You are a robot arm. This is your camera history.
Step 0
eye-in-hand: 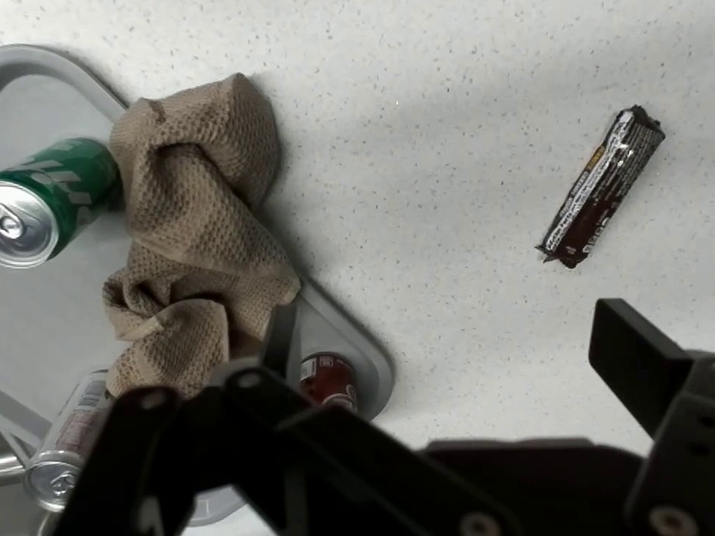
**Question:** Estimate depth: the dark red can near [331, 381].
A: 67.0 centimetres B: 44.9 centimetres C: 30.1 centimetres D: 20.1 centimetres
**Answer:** B

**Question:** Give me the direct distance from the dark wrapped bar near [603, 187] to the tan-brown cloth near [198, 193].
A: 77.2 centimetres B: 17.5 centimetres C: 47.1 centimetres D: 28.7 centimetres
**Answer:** D

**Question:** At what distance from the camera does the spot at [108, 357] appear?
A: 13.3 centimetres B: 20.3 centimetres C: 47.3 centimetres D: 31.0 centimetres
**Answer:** C

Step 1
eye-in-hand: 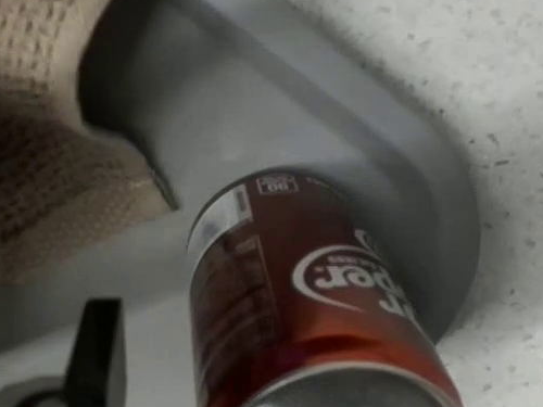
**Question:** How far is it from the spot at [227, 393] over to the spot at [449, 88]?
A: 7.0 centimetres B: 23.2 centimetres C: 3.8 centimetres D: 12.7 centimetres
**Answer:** D

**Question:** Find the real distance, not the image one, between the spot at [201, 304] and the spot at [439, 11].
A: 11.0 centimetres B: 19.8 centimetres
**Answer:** A

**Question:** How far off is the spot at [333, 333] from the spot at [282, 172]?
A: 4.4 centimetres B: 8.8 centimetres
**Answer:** B

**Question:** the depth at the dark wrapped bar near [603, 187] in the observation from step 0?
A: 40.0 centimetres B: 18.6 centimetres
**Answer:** A

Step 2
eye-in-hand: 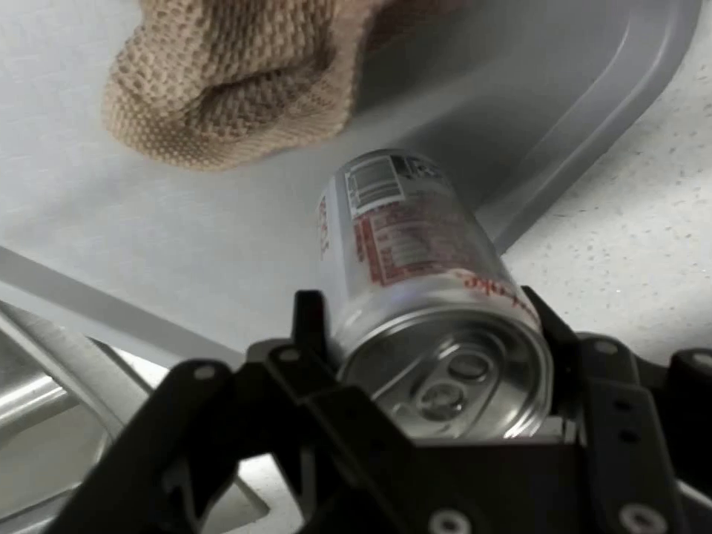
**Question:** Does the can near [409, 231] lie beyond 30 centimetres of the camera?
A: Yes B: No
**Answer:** B

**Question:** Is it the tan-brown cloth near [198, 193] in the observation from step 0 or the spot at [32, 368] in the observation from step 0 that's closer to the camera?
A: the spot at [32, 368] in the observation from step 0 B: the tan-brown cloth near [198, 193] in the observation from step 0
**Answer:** B

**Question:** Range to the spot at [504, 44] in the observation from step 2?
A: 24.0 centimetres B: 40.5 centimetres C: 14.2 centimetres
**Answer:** A

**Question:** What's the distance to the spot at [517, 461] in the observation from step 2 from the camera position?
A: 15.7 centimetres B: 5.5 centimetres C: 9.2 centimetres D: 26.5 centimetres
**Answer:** C

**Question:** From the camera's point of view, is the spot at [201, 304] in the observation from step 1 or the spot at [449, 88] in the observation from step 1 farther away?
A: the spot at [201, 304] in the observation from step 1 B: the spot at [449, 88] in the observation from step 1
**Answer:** B

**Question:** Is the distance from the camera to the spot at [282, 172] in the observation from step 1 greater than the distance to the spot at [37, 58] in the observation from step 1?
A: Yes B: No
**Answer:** A

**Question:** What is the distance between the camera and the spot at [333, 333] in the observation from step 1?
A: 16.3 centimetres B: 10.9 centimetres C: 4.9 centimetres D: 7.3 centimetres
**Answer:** A

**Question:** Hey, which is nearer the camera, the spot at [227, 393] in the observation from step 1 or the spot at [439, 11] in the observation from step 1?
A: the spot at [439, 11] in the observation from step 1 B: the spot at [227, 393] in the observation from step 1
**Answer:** B

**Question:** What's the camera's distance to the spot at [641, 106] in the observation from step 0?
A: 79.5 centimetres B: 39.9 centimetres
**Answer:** B

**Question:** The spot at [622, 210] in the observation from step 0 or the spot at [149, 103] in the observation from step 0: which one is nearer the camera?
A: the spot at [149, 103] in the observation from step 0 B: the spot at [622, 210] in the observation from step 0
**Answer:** A

